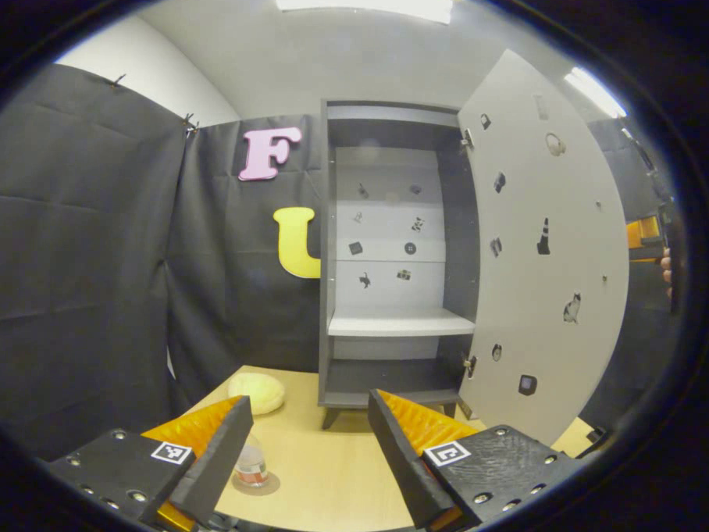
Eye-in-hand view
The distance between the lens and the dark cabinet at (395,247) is 82.6 cm.
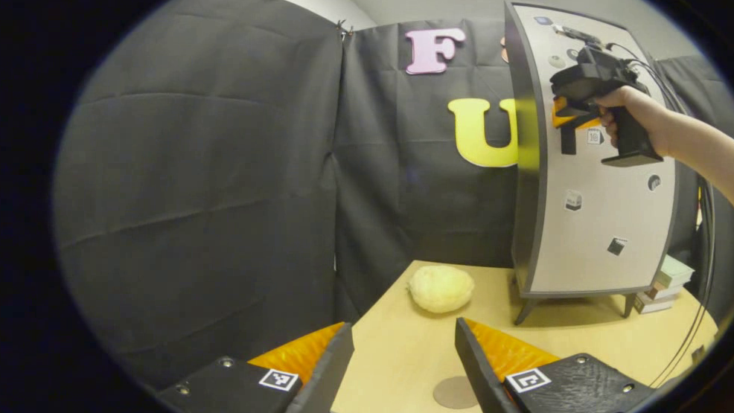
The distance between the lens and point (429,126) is 89.9 cm.
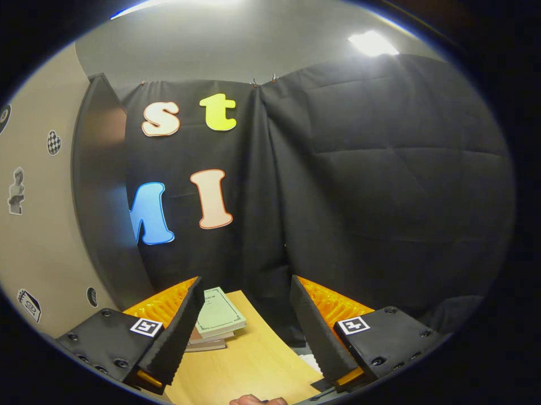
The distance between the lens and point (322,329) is 7.0 cm.
